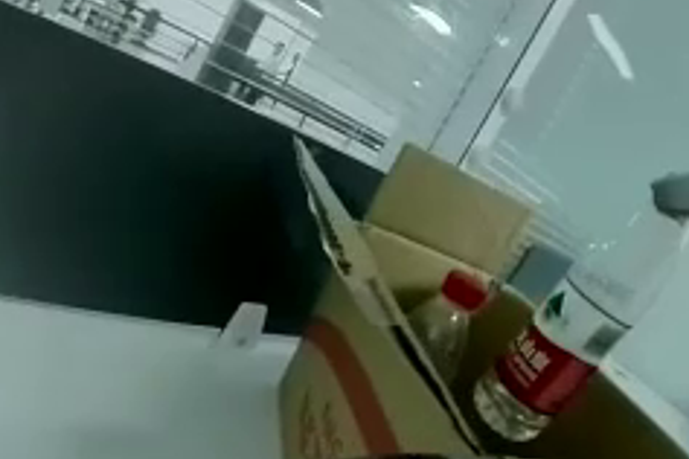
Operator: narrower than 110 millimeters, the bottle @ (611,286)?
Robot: yes
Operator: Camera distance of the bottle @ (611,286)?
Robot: 0.256 meters
